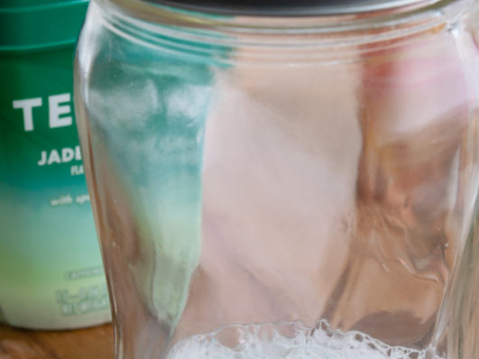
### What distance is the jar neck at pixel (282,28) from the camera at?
36.5 cm

